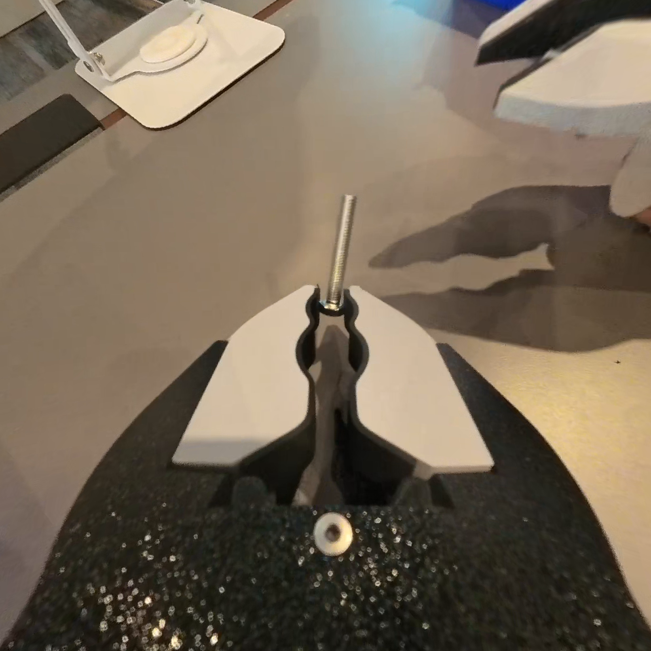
The z-distance from the camera to point (15, 78) is one thousand nine hundred ninety-four millimetres.
Comparing point (546, 456) with point (522, 221), the object at greater depth is point (522, 221).
Point (277, 454) lies at a distance from point (90, 31) of about three thousand two hundred sixty-five millimetres.
Point (90, 31) appears at a camera distance of two thousand eighty-eight millimetres.
The range from the camera to point (277, 454) is sixty-nine millimetres.
